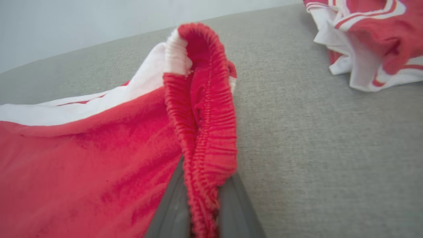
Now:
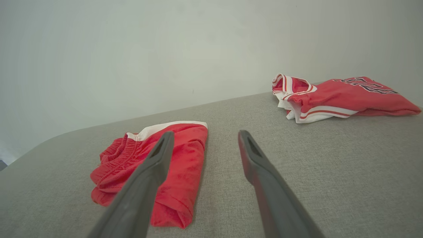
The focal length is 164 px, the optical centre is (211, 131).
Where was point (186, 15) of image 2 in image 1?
out of view
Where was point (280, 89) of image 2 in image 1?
[323, 0]
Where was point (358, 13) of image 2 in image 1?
out of view
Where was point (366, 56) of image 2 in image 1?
out of view
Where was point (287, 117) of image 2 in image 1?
[332, 68]
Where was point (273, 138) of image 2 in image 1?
[297, 125]
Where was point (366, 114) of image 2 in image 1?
out of view
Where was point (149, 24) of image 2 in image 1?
out of view
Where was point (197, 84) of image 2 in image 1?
out of view
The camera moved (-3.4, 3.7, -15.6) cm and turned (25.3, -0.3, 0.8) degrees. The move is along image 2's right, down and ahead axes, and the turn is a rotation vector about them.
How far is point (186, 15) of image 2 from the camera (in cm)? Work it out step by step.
Match in image 1: out of view, so can't triangulate
Depth ≈ 54.6 cm
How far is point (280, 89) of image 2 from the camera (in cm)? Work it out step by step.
Match in image 1: (323, 0)
Lens distortion: too large to triangulate
Depth ≈ 39.3 cm
